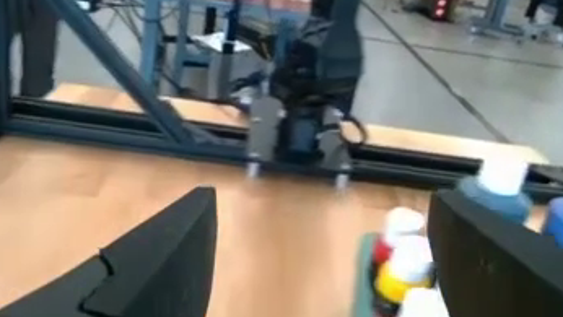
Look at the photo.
| the surface at x=316, y=98 z distance from camera | 606 millimetres |
| estimated depth of the surface at x=528, y=272 | 73 millimetres |
| camera proximity the surface at x=332, y=2 vs the surface at x=108, y=119 | The surface at x=332, y=2 |
| the surface at x=469, y=103 distance to camera | 3717 millimetres |
| the surface at x=108, y=119 → the surface at x=545, y=179 length | 576 millimetres |
| spatial distance the surface at x=469, y=103 to the surface at x=316, y=98 | 3382 millimetres |
